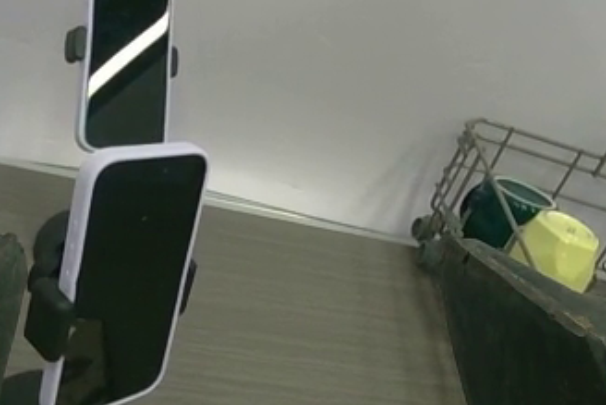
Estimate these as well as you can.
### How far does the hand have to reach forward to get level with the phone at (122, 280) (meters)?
0.103

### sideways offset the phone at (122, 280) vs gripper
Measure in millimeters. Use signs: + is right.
-57

